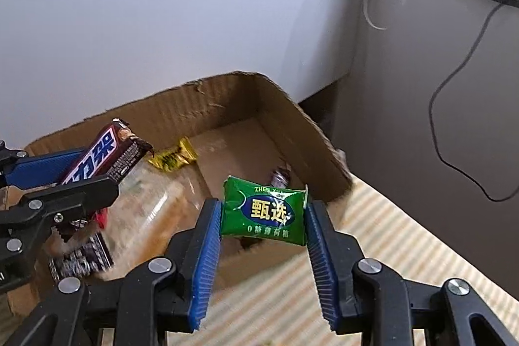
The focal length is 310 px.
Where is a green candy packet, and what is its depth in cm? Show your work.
Pixel: (264, 210)
Edge pixels: (261, 239), (268, 186)
Size in the image = sqrt((268 - 261)^2 + (239 - 186)^2) = 53 px
Real size: about 2.2 cm
Distance = focal length * real size / size in the image = 310 * 2.2 / 53 = 12.9 cm
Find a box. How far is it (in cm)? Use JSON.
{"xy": [308, 141], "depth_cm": 23.9}
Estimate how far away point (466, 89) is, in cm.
39.4
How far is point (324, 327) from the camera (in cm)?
17.5
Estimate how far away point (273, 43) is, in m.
0.43
